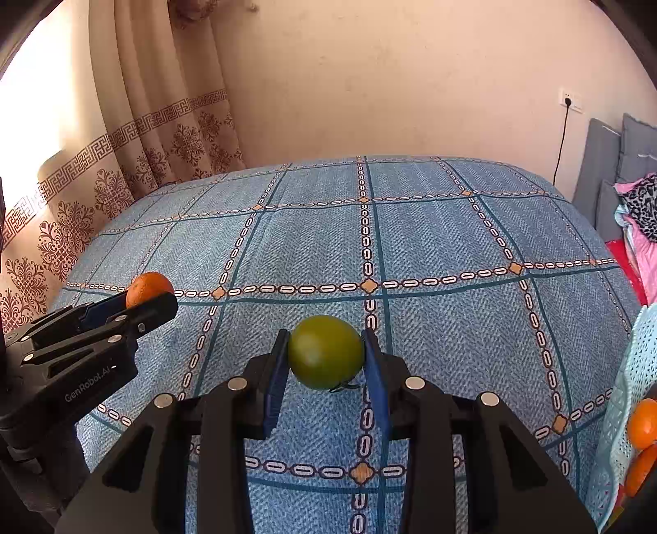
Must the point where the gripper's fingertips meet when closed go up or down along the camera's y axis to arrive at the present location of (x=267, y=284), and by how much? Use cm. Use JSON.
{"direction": "up", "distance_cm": 2.6}

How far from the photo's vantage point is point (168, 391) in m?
0.14

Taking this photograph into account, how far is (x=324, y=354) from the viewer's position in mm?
99

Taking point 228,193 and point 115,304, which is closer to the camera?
point 115,304

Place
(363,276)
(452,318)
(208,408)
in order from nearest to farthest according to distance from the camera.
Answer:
(208,408)
(452,318)
(363,276)

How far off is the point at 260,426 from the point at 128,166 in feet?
2.21

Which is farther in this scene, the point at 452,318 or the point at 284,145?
the point at 284,145

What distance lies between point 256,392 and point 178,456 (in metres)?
0.04

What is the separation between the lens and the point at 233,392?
0.232 ft

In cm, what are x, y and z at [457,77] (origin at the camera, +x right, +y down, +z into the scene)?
(51.0, -75.7, 66.5)

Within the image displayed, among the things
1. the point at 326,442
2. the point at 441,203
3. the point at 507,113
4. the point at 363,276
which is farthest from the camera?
the point at 507,113

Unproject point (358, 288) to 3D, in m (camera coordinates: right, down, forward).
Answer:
(0.025, 0.013, 0.192)

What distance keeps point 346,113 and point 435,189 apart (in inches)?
30.91

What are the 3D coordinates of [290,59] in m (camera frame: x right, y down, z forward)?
(-0.137, -0.817, 0.713)

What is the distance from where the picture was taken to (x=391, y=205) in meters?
0.27

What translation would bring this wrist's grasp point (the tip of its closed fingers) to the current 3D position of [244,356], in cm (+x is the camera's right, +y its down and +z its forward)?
(-5.8, 2.3, 3.4)

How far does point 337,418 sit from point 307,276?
115 millimetres

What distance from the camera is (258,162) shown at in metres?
1.05

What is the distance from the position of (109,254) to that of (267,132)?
0.88 metres

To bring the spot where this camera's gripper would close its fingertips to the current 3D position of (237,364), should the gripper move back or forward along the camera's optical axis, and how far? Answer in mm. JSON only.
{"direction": "forward", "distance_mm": 30}

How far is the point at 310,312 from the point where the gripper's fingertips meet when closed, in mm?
57

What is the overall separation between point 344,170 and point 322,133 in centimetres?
71.7

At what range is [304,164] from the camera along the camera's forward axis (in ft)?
1.29

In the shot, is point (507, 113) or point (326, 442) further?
point (507, 113)

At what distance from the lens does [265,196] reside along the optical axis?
31.9cm

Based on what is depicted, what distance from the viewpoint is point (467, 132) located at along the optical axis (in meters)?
0.82

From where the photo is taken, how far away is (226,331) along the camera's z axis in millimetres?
180
